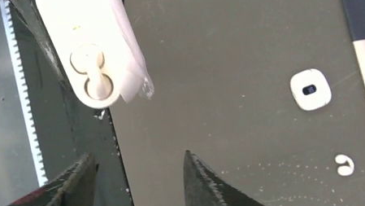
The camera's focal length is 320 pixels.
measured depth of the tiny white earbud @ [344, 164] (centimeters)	43
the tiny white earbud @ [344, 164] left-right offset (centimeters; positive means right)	27
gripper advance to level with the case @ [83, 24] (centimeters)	5
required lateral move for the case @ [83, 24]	left
